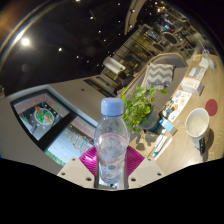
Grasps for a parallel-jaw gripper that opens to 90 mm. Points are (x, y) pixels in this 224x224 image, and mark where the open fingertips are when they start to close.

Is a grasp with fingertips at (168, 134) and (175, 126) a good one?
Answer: Yes

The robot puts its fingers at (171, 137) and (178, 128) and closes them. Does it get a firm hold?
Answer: No

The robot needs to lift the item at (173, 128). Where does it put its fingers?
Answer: [[165, 131], [173, 124]]

